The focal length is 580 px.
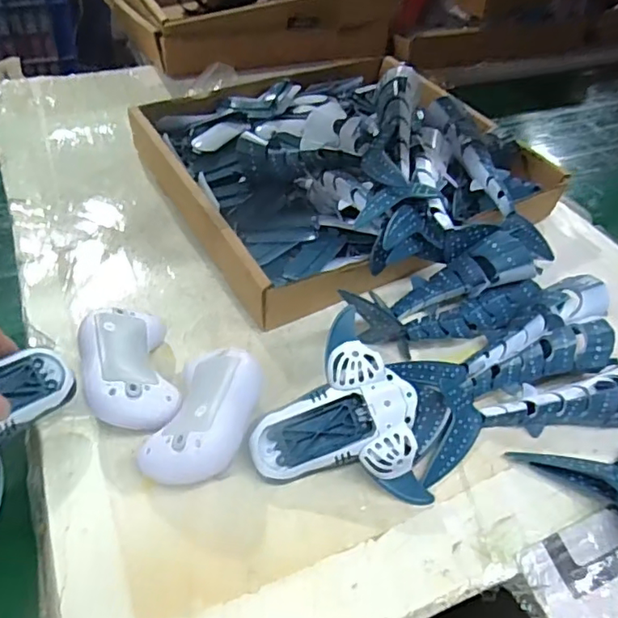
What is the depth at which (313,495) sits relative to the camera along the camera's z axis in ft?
1.358

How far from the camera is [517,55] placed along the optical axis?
1.021 m

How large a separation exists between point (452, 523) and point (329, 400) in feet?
0.396

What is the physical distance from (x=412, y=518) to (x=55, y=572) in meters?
0.238

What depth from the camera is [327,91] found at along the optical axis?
0.773 metres

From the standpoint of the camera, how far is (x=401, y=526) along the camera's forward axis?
0.400 metres

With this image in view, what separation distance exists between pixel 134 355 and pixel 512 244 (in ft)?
1.072

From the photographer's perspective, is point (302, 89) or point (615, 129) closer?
point (302, 89)

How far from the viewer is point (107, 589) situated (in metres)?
0.359

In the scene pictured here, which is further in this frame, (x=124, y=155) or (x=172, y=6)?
(x=172, y=6)

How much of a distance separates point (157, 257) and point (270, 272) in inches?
5.02

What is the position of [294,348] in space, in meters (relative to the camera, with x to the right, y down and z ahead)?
(-0.013, 0.035, 0.512)

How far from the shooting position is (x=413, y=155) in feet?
1.814

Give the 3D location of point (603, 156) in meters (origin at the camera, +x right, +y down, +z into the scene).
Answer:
(0.413, -0.214, 0.807)

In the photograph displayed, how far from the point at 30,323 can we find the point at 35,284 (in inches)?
2.07

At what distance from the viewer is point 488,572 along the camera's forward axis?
1.252 feet

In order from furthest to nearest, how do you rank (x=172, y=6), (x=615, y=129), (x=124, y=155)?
1. (x=172, y=6)
2. (x=615, y=129)
3. (x=124, y=155)

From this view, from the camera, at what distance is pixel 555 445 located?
17.96 inches

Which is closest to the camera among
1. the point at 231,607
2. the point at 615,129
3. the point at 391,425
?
the point at 231,607

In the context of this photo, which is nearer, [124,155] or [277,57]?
[124,155]

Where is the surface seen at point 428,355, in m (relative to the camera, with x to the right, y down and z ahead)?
(0.108, 0.042, 0.523)

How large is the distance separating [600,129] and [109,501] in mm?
844

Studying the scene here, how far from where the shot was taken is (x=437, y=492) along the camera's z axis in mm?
419
